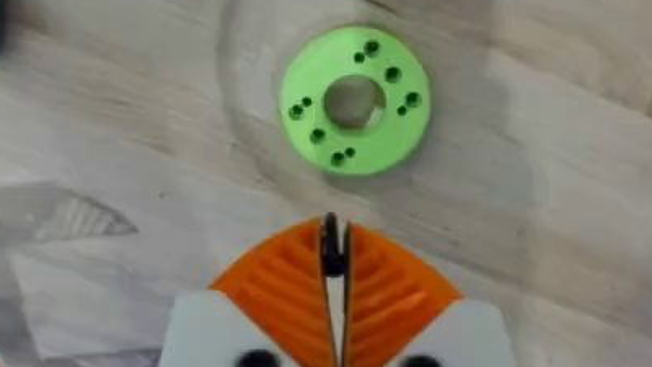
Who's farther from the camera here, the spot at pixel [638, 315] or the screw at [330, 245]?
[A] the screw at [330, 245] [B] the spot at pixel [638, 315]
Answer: B
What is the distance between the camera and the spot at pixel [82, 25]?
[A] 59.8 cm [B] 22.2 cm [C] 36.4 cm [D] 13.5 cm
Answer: C
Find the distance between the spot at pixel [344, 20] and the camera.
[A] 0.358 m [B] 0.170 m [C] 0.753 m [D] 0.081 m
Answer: A
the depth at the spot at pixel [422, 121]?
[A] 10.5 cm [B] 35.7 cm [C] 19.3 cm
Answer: B
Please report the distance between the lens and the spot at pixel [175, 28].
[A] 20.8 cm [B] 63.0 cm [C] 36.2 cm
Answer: C
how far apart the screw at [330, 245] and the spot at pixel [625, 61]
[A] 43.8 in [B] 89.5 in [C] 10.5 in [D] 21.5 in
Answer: C
